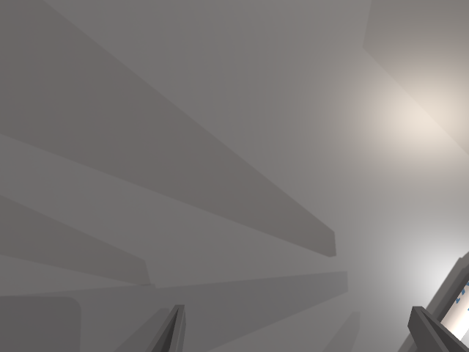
Check whether the spot at column 41, row 163 lies right of the TCP. (Y/N) -> N
Before approaching the spot at column 275, row 210, how far must I move horizontally and vertically to be lined up? A rough figure will do. -> left by 7 millimeters, then up by 31 millimeters
Let me know the depth of the spot at column 41, row 163. A rough figure will do. -> 132 millimeters
For a straight-on approach to the spot at column 258, row 169, what lateral and vertical repositioning does the gripper need first? A rough figure will do. -> left by 14 millimeters, then up by 48 millimeters
